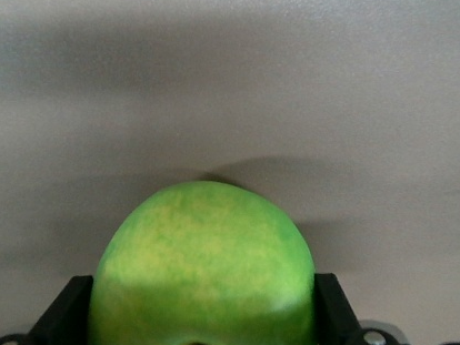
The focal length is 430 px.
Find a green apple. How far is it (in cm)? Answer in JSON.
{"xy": [201, 306], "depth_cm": 12.6}
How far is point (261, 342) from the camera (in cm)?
12.7
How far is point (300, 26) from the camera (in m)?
0.162
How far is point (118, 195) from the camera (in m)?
0.182
